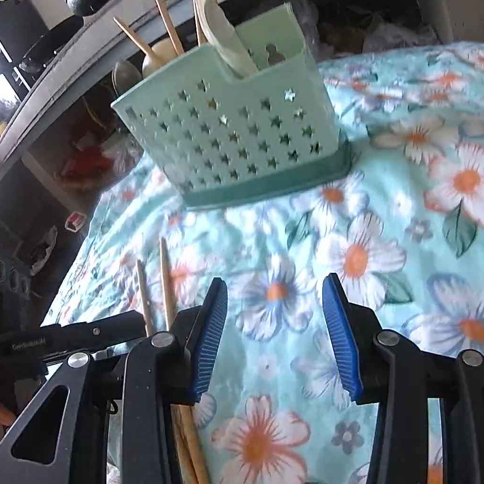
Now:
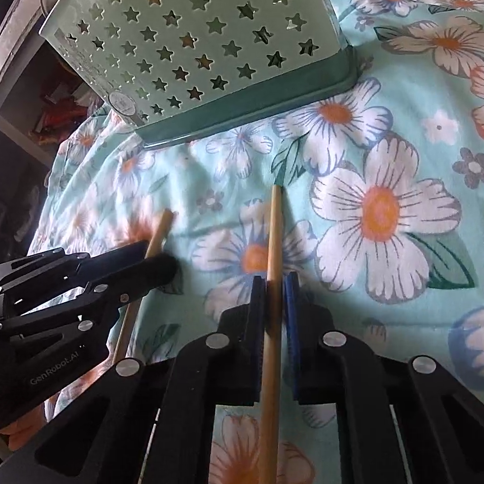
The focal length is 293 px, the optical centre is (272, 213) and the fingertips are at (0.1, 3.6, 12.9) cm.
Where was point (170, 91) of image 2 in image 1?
[215, 170]
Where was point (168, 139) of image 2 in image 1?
[208, 204]
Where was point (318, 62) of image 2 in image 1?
[322, 158]
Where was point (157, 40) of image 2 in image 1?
[211, 133]
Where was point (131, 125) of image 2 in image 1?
[178, 189]
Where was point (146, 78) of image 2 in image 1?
[198, 158]
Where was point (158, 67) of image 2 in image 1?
[208, 152]
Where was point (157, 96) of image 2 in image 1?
[204, 172]
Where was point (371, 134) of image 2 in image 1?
[354, 210]
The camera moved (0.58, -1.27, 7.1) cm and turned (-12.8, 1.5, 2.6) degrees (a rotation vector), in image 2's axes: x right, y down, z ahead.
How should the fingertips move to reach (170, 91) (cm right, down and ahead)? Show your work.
Match in image 1: (215, 170)
Lens distortion: too large to triangulate
Depth by eye ≈ 16.8 cm
Right of the camera ≈ -6.6 cm
Down from the camera ≈ -7.8 cm
From the fingertips = (right, down, depth) - fingertips = (-6.6, -7.8, 16.8) - (0.1, 3.6, 12.9) = (-6.7, -11.4, 3.9) cm
If I closed now, would that point be between the fingertips? no
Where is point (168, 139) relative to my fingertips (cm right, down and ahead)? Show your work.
Match in image 1: (208, 204)
Lens distortion: too large to triangulate
Depth by eye ≈ 20.9 cm
Right of the camera ≈ -8.0 cm
Down from the camera ≈ -5.7 cm
From the fingertips = (right, down, depth) - fingertips = (-8.0, -5.7, 20.9) - (0.1, 3.6, 12.9) = (-8.1, -9.3, 8.0) cm
If I closed now, would that point be between the fingertips? no
